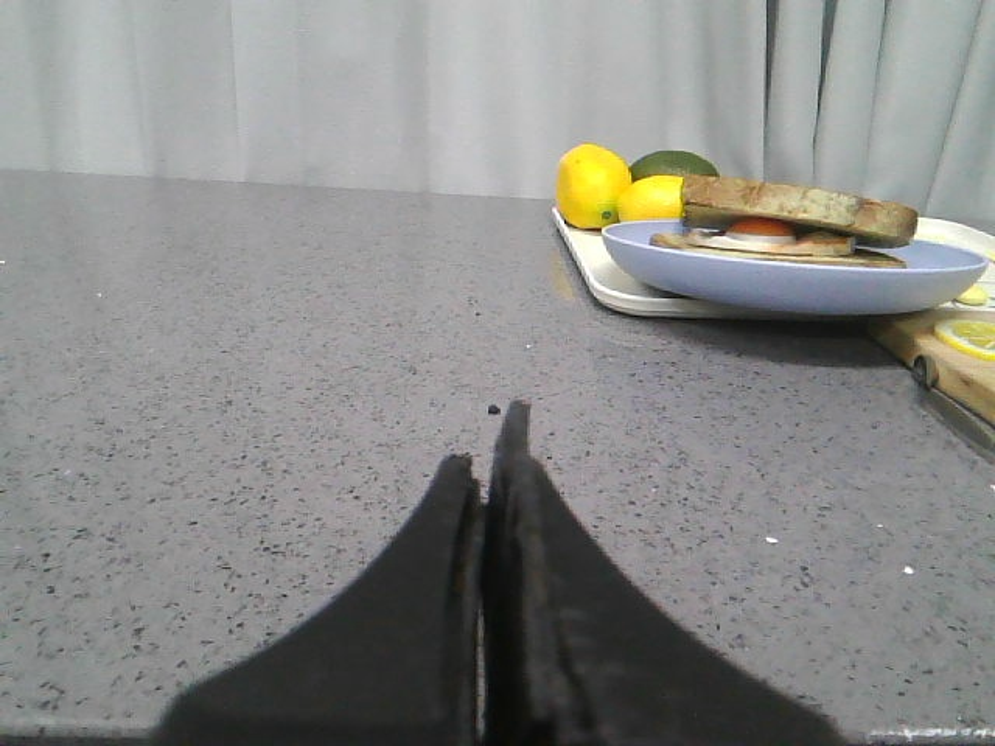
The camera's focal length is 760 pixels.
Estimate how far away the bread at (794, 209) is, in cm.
43.7
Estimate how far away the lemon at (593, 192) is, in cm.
67.7
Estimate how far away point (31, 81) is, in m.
0.71
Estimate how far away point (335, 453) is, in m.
0.30
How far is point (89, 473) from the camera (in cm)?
28.2
